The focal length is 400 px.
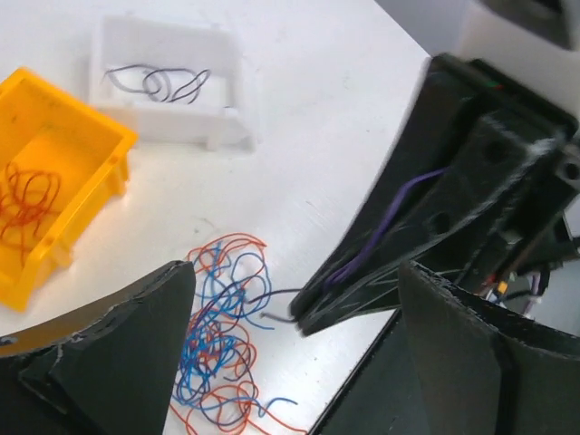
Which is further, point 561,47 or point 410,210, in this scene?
point 410,210

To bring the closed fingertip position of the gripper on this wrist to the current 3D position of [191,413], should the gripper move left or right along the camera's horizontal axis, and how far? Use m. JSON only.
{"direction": "left", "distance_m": 0.095}

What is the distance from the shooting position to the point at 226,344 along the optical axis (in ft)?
1.317

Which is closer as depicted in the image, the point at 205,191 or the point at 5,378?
the point at 5,378

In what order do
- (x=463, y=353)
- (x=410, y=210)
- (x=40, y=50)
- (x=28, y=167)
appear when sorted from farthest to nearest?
1. (x=40, y=50)
2. (x=28, y=167)
3. (x=410, y=210)
4. (x=463, y=353)

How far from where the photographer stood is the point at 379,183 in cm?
16.6

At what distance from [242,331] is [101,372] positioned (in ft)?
1.113

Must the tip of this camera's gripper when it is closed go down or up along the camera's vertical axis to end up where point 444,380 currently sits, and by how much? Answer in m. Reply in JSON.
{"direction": "down", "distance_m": 0.023}

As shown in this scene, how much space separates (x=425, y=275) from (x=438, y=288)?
0.041 ft

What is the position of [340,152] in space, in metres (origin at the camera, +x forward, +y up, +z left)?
(0.527, 0.087, -0.068)

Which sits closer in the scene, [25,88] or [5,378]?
[5,378]

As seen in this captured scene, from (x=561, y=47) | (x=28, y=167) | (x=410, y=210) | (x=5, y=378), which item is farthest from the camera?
(x=28, y=167)

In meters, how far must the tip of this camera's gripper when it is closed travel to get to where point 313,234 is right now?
0.326

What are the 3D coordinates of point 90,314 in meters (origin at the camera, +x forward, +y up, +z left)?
(0.092, -0.023, 0.047)

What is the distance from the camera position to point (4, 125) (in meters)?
0.362

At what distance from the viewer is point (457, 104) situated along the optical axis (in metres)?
0.138

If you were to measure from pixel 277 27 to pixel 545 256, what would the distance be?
46.3 cm

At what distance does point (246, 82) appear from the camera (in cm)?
47.6

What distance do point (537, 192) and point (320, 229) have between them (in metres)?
0.335

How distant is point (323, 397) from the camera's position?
0.413 metres

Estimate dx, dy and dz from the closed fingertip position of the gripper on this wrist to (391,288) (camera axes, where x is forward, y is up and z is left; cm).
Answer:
(3.1, -1.3, -4.5)

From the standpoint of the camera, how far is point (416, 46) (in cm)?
64.6

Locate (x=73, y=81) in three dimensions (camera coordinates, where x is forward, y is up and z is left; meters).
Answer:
(0.446, 0.153, 0.243)

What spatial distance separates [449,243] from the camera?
0.172 metres

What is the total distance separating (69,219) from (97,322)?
0.890 ft

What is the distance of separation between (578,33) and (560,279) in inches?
22.01

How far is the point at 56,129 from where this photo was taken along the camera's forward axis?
1.339ft
